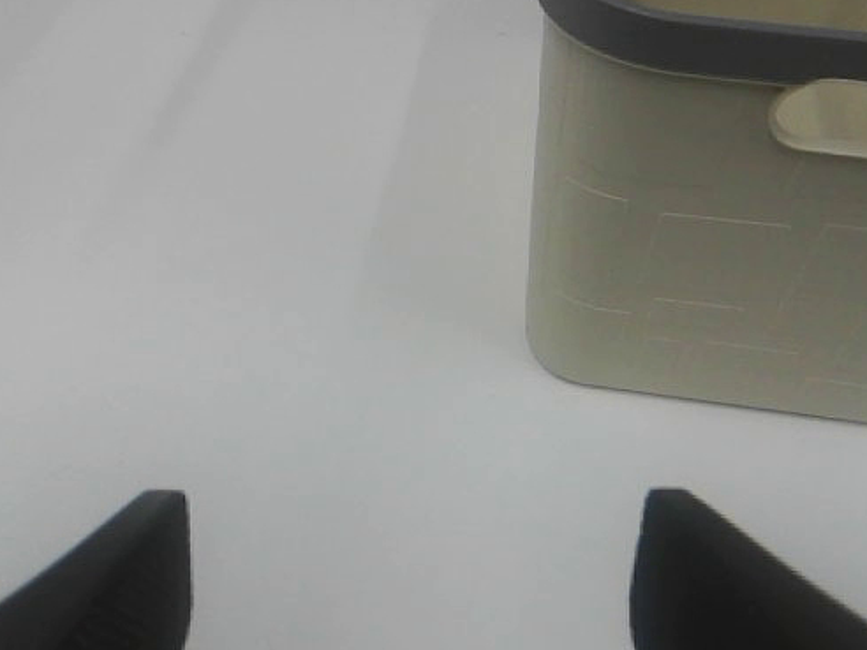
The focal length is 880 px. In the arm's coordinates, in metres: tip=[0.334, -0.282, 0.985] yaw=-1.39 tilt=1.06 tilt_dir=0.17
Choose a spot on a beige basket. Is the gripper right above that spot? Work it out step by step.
Beige basket: at (728, 265)
Where the gripper would land: below the image
Offset right in the image ≈ 0.132 m
Offset up in the image ≈ 0.183 m
Image right, in the arm's axes = (cos(yaw), sin(yaw)) = (cos(-1.39), sin(-1.39)) = (0.180, -0.984)
Image up, in the arm's axes = (-sin(yaw), cos(yaw)) = (0.984, 0.180)
Move = offset right * image right + offset up * image up = 0.132 * (0.180, -0.984) + 0.183 * (0.984, 0.180) = (0.204, -0.097) m
Target = tip + move = (0.334, -0.282) + (0.204, -0.097) = (0.538, -0.379) m
Distance to move = sqrt(0.204^2 + (-0.097)^2) = 0.226 m
Lined up (within 0.02 m)? 0.226 >= 0.02, so no
